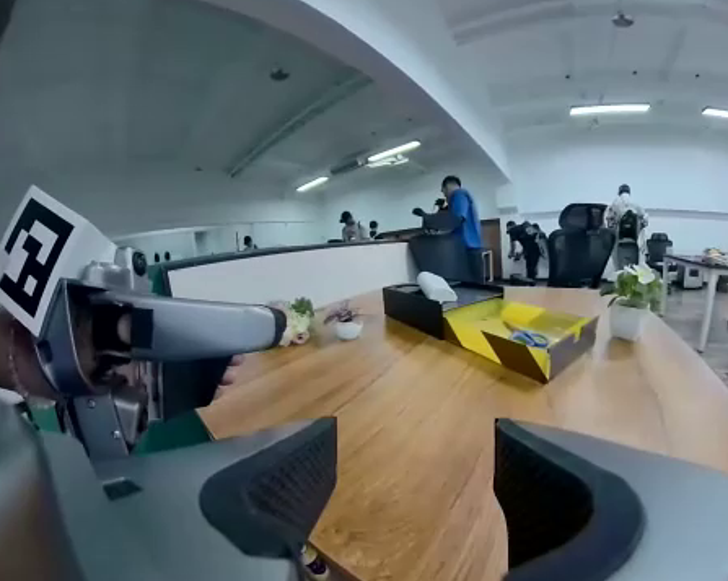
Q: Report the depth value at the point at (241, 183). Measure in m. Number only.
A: 6.14
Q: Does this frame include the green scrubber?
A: no
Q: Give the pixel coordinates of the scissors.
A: (533, 339)
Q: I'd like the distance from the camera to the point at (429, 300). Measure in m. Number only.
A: 0.48
